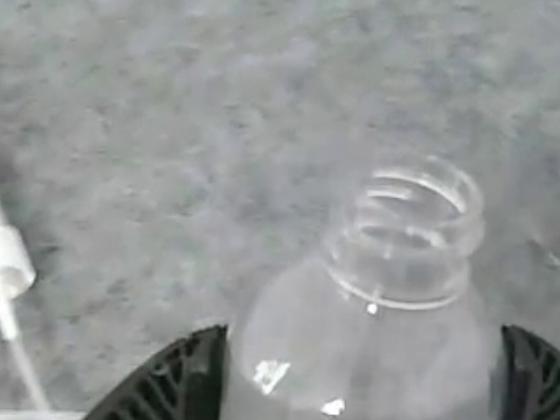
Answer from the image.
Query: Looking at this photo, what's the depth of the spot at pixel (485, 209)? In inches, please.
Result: 10.2 in
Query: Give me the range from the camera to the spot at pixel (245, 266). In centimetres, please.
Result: 26.9 cm
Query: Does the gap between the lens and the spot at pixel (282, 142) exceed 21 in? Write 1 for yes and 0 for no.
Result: 0
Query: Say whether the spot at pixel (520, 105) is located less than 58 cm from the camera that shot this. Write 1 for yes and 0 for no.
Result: 1
